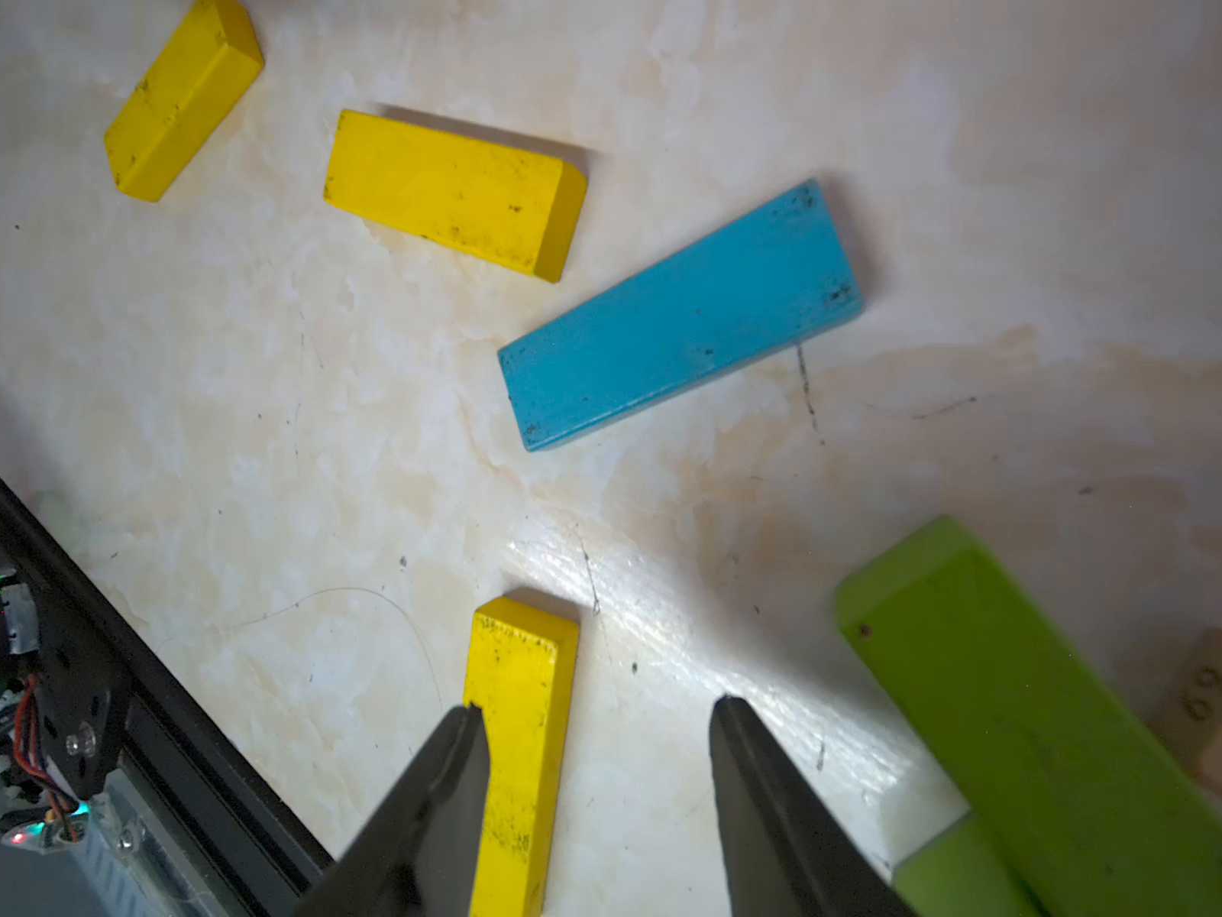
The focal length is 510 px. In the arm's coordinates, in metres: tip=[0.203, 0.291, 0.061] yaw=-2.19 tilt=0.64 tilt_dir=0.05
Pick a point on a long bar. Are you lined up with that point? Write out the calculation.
Long bar: at (519, 753)
Where the gripper would land if lowered straight down: (681, 641)
Offset right in the image ~ -0.044 m
Offset up in the image ~ -0.031 m
Image right, in the arm's axes = (cos(yaw), sin(yaw)) = (cos(-2.19), sin(-2.19)) = (-0.580, -0.814)
Image up, in the arm's axes = (-sin(yaw), cos(yaw)) = (0.814, -0.580)
Move = offset right * image right + offset up * image up = -0.044 * (-0.580, -0.814) + (-0.031) * (0.814, -0.580) = (0.000, 0.054) m
Target = tip + move = (0.203, 0.291) + (0.000, 0.054) = (0.203, 0.345) m
Distance to move = sqrt(0.000**2 + 0.054**2) = 0.054 m
Lined up (within 0.02 m)? 0.054 >= 0.02, so no
